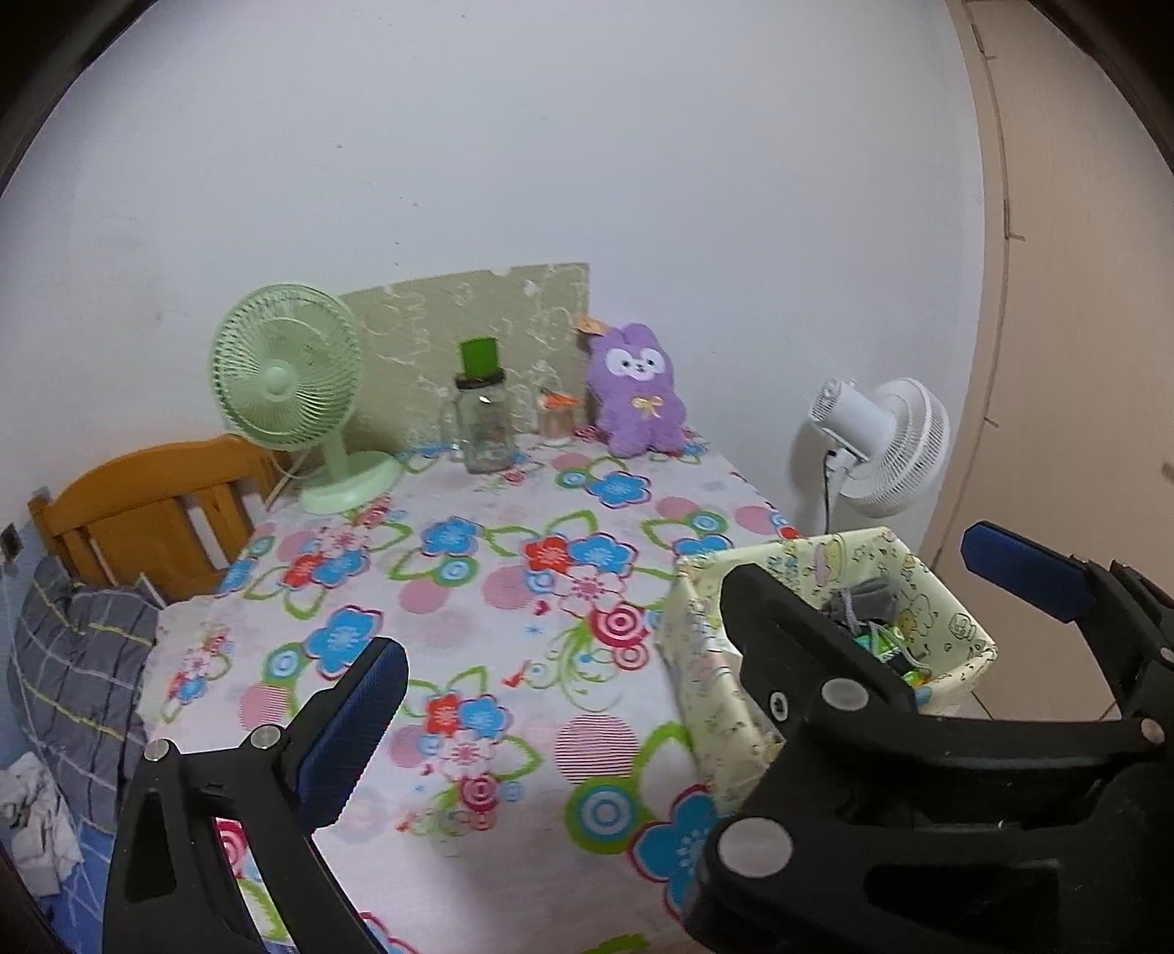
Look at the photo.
Question: If the camera moved only as far as the purple plush is away, would it still fall short of the green desk fan at (287, 352)?
Answer: no

Question: Which way would you flick the green desk fan at (287, 352), left or right from the camera's view, to shrink its gap to the white fan at (890, 435)?
Answer: right

Question: Suppose a gust pushed the purple plush leftward in the camera's view. Would that bring it nearer to the white fan at (890, 435) side to side?
Answer: no

Question: Were the purple plush swapped with the green desk fan at (287, 352), would the purple plush move toward the right side of the frame?
Answer: no

